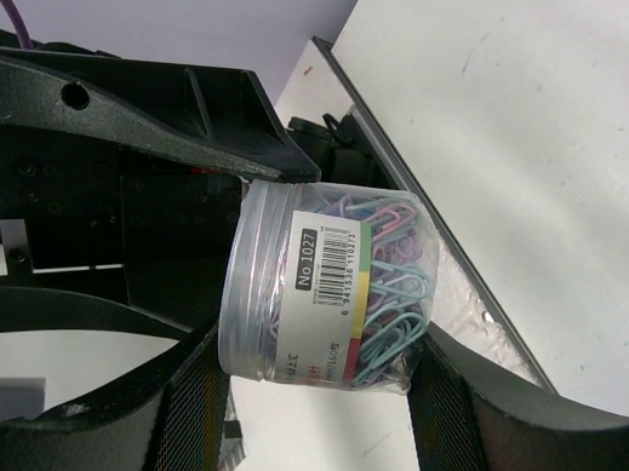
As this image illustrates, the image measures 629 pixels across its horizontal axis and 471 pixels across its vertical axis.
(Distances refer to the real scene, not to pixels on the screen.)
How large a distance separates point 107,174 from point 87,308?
0.168ft

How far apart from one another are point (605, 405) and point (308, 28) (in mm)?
634

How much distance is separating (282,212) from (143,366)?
0.157 ft

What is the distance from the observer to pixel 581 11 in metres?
0.385

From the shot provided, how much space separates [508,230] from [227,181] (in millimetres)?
295

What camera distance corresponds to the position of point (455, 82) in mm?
493

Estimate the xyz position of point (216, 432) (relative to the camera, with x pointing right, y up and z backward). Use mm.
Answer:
(-24, -48, -115)

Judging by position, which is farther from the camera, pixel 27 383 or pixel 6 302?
pixel 27 383

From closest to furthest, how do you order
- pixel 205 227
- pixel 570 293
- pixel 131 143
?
pixel 131 143, pixel 205 227, pixel 570 293

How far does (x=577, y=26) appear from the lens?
15.20 inches

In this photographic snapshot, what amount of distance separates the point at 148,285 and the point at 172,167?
48mm

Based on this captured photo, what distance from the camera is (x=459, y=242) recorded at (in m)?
0.459

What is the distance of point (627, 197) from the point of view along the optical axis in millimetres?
334

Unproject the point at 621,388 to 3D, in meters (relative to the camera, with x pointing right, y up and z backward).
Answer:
(0.211, -0.105, -0.318)

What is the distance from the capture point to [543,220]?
38.7 cm

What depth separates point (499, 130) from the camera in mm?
436

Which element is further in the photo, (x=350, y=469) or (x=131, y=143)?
(x=350, y=469)

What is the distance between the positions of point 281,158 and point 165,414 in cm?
8.0

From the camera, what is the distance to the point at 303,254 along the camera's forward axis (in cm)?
11.1

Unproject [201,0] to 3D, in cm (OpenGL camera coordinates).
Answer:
(-15.4, 32.2, -66.0)

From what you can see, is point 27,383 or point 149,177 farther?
point 27,383

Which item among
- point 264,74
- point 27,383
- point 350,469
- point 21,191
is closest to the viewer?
point 21,191

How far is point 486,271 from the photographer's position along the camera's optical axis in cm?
42.6
